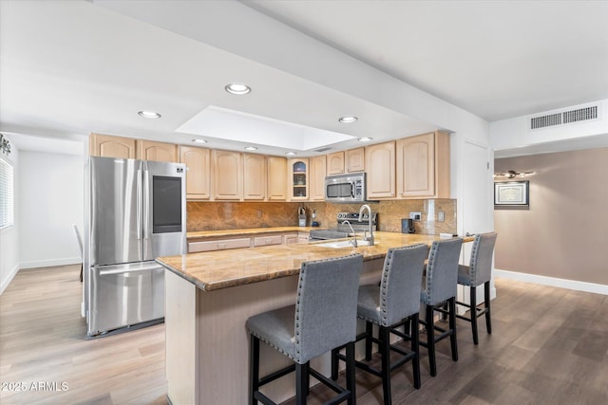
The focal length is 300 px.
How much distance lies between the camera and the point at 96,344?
110 inches

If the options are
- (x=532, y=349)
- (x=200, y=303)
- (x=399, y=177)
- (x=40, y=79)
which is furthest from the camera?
(x=399, y=177)

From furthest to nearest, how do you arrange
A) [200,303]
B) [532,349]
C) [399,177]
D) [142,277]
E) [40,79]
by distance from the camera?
1. [399,177]
2. [142,277]
3. [532,349]
4. [40,79]
5. [200,303]

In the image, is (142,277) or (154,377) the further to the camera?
(142,277)

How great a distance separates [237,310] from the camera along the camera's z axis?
177cm

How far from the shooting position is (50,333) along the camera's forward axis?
2984 mm

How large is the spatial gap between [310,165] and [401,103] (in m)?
2.54

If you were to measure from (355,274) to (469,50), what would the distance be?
1.82 metres

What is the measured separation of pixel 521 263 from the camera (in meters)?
5.12

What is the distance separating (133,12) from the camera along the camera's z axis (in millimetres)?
1361

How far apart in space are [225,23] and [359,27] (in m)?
0.82

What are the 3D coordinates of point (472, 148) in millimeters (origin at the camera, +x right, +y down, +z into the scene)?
(2123, -682, 3752)

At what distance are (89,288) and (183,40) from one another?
105 inches

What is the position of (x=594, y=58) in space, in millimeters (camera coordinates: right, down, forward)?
(2237, -1113, 2297)

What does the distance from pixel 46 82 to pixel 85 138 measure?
1629 mm

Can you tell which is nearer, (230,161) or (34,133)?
(34,133)

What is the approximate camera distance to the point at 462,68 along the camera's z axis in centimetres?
245

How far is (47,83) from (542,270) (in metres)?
6.68

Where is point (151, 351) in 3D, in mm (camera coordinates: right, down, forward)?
(-1371, 1341, 2680)

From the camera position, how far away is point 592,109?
10.6 feet

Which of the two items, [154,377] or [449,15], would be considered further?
[154,377]

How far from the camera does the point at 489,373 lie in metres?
2.30

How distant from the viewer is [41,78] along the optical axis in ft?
6.60
